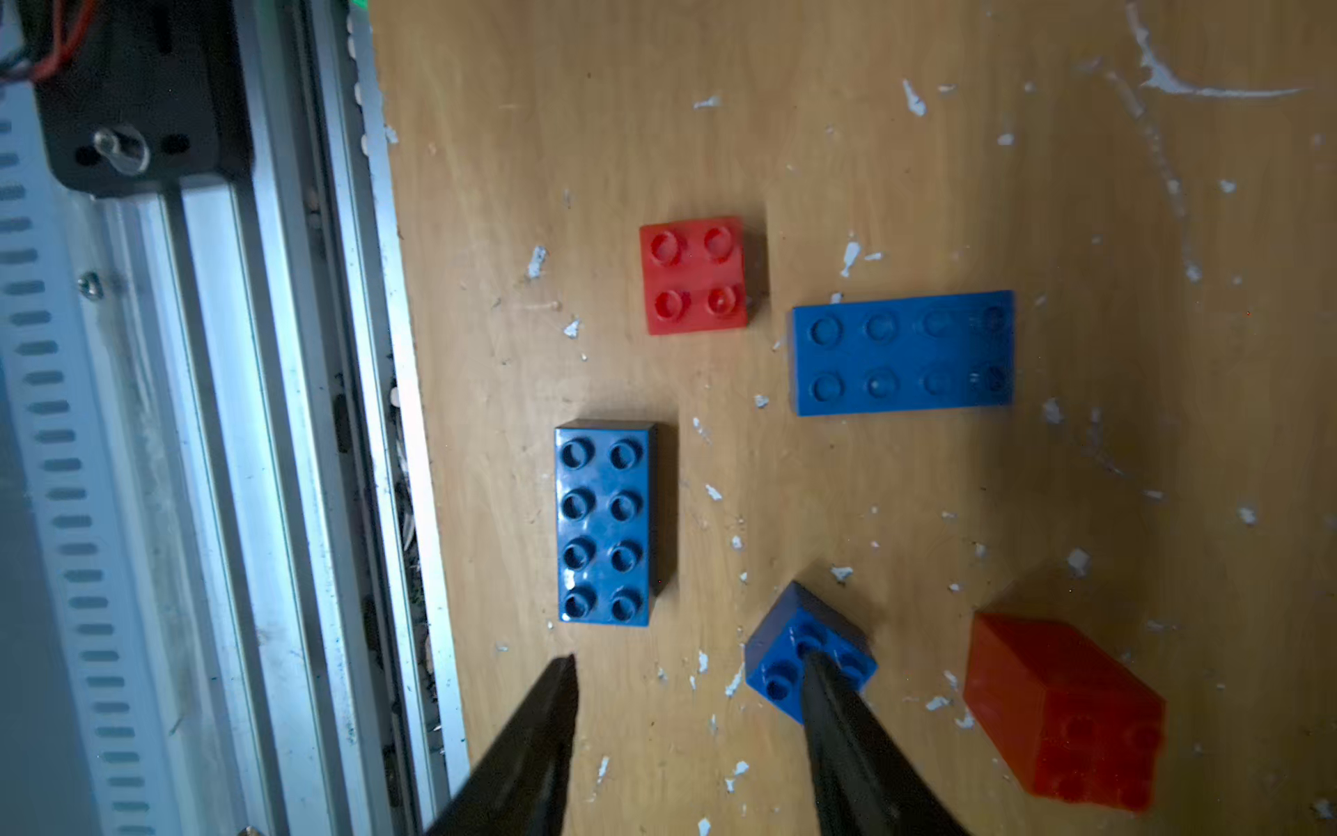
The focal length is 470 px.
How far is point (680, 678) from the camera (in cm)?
18.1
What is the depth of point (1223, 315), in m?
0.147
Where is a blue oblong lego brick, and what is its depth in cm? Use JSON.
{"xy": [893, 355], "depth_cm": 14.1}
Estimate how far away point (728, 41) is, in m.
0.153
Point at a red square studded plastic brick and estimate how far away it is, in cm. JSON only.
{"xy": [1069, 718], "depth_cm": 13.1}
